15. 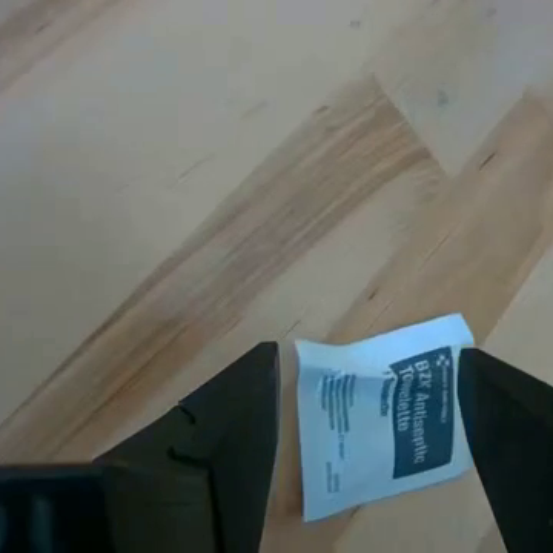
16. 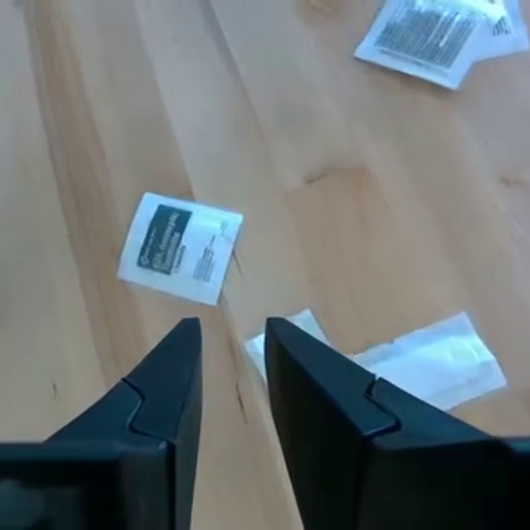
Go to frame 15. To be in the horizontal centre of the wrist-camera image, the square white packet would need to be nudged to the left.
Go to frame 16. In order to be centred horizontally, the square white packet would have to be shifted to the right.
